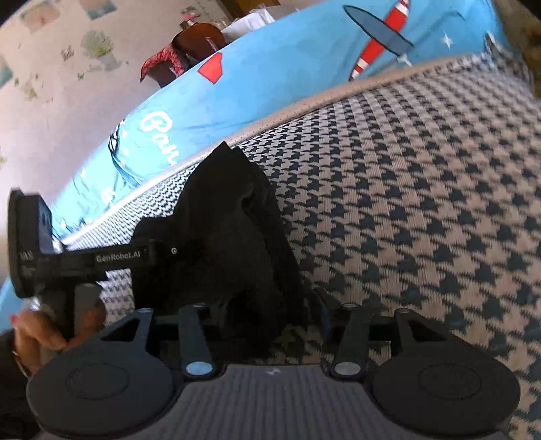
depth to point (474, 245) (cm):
12.1
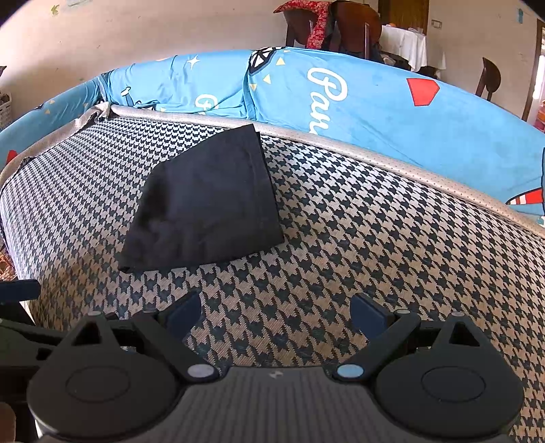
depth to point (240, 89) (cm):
48.9
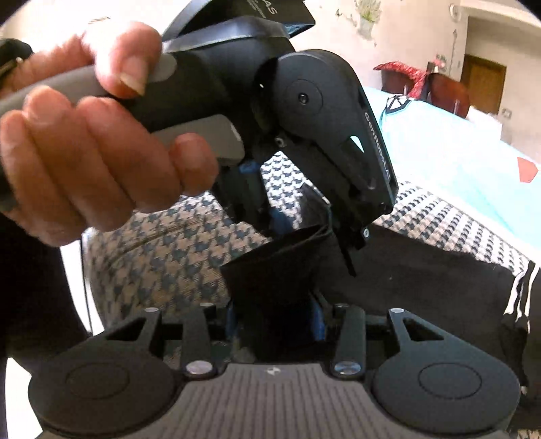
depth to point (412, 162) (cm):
44.7
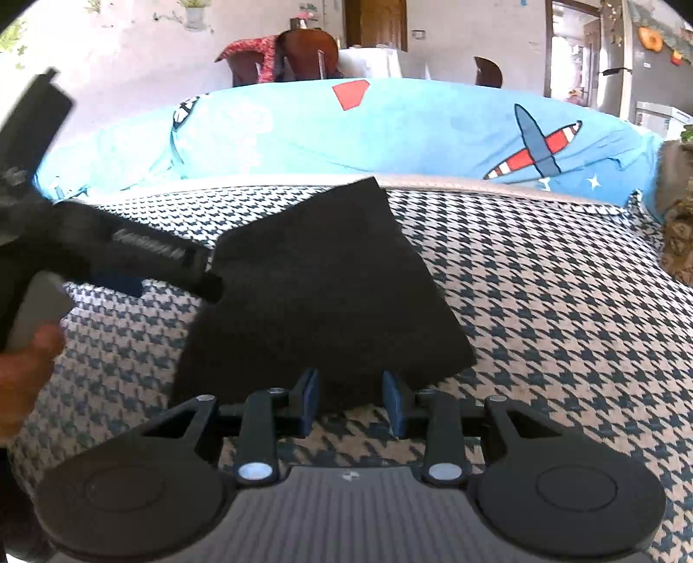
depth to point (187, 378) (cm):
19.1
